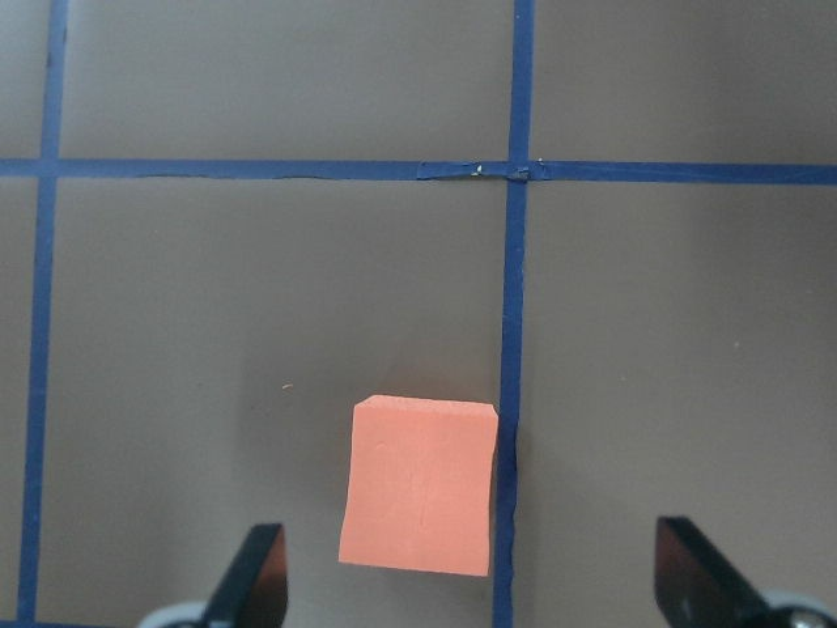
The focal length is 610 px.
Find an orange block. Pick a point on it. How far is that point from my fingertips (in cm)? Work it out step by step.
Where the fingertips would meet: pixel (466, 534), depth ≈ 16.0 cm
Orange block: pixel (423, 452), depth ≈ 23.9 cm
Forward = object depth − fingertip depth = 23.9 − 16.0 = 7.9 cm
Right of the fingertips ≈ -1.1 cm
Down from the fingertips ≈ -0.4 cm
Straight-line distance = √(forward² + right² + down²) = √(7.9² + (-1.1)² + (-0.4)²) = 8.0 cm
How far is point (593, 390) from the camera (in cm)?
29.4
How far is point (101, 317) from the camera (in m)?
0.308
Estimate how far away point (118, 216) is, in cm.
31.0
